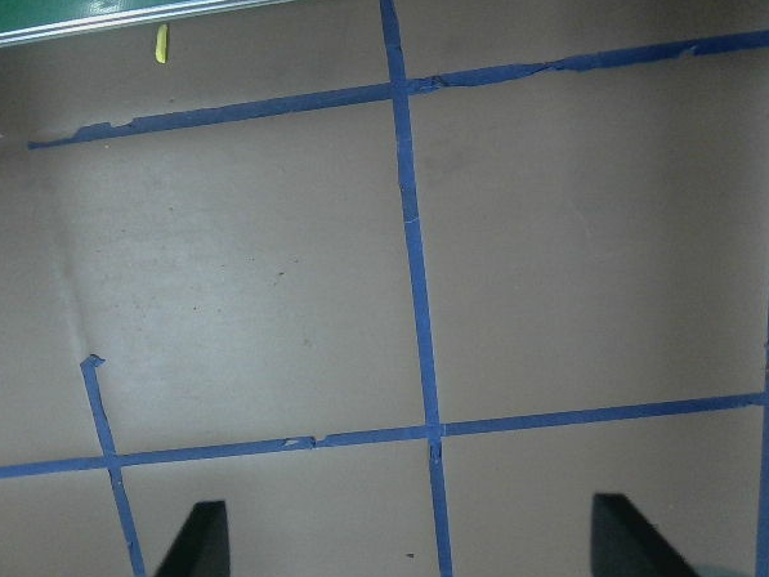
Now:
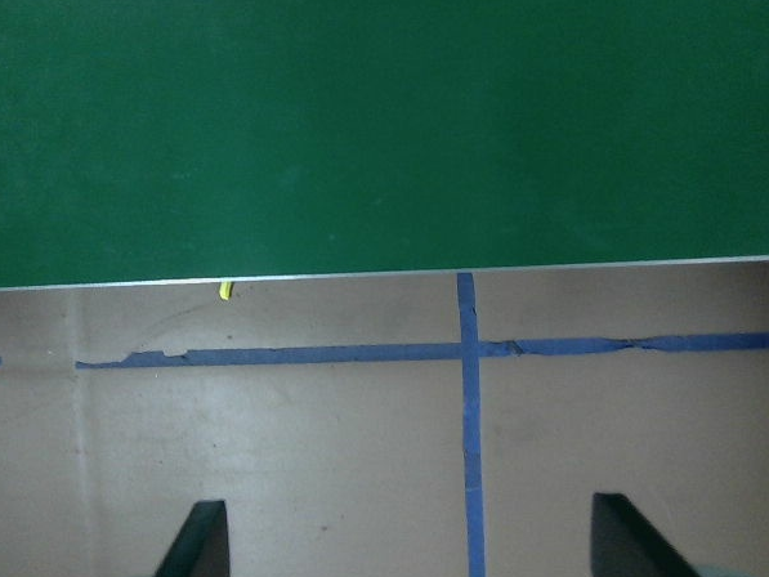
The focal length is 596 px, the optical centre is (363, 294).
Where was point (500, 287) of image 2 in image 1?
[423, 25]
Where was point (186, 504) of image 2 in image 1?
[151, 266]
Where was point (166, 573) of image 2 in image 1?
on the gripper
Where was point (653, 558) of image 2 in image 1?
on the gripper
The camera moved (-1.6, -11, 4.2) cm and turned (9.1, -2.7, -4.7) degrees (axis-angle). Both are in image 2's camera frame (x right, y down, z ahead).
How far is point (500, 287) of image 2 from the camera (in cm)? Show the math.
Same point in image 1: (423, 25)
Lens distortion: small
With the camera's turn undone = (423, 25) rotated by (-9.1, 2.7, 4.7) degrees = (465, 137)
Parallax in y = 137 - 287 = -150 px
Pixels from centre = 137 - 294 = -157 px
Depth = (focal length × move down - pixels from centre × move ahead) / parallax = (596 × (-11) - (-157) × 4.2) / (-150) = (-6556 - (-659.4)) / (-150) = -5896.6 / (-150) = 39.3 cm
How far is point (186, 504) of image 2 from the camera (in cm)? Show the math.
Same point in image 1: (151, 266)
Lens distortion: small
With the camera's turn undone = (151, 266) rotated by (-9.1, 2.7, 4.7) degrees = (181, 345)
Parallax in y = 345 - 504 = -159 px
Pixels from centre = 345 - 294 = 51 px
Depth = (focal length × move down - pixels from centre × move ahead) / parallax = (596 × (-11) - 51 × 4.2) / (-159) = (-6556 - 214.2) / (-159) = -6770.2 / (-159) = 42.6 cm
